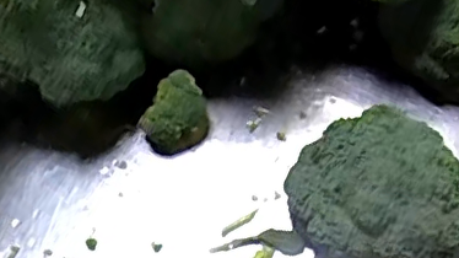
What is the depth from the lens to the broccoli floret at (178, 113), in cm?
58.6
